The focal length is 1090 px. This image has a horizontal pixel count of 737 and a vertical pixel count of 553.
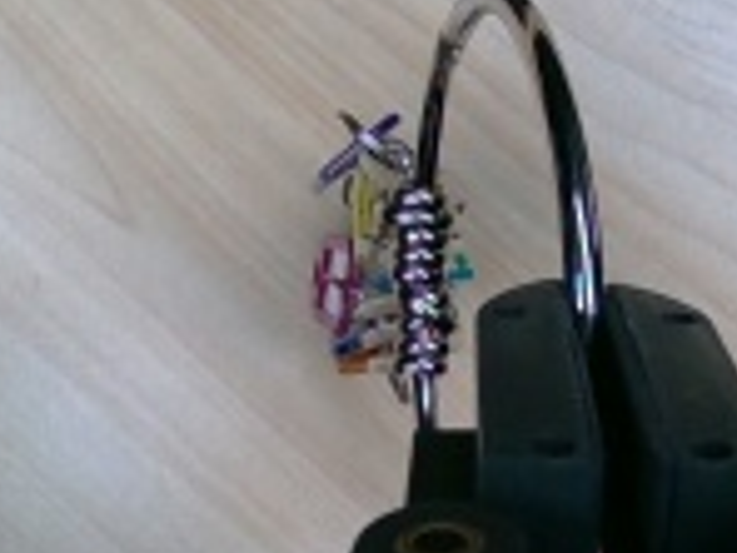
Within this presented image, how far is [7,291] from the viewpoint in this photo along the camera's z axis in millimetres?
298

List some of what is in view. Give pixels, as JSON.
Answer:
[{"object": "ring", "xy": [515, 62]}]

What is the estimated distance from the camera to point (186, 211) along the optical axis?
296 mm

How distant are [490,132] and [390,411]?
8.1cm

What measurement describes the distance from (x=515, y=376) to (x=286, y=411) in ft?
0.702

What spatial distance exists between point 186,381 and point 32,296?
4.6 cm

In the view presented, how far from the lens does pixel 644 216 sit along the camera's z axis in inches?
11.68

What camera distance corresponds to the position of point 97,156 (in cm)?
29.5

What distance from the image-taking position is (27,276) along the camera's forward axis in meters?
0.298

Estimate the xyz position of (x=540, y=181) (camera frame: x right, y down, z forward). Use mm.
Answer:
(47, -26, 294)

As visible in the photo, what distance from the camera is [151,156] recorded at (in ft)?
0.969

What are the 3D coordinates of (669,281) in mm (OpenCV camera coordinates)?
(85, 1, 298)

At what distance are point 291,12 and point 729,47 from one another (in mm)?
119

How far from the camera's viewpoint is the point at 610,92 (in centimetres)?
29.4

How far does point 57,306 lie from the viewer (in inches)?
11.74
